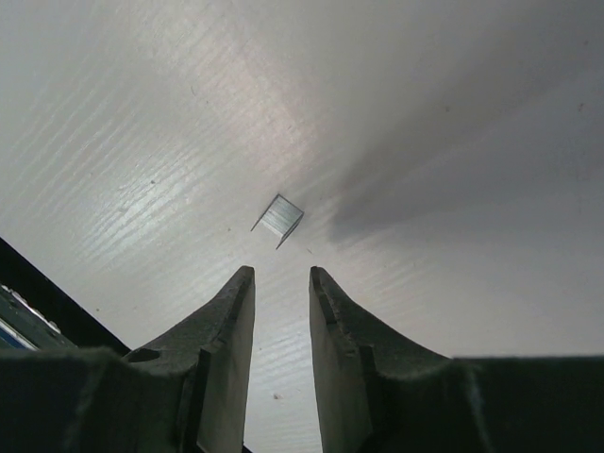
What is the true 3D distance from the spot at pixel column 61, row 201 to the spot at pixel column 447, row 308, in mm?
Close to 181 mm.
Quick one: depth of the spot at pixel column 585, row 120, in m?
I'd say 0.109 m.
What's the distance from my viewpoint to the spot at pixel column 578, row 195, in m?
The depth is 0.121 m.
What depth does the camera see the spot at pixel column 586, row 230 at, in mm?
Roughly 126 mm.
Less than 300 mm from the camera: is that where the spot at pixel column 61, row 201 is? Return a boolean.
True
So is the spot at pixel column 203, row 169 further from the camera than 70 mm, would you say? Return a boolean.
True
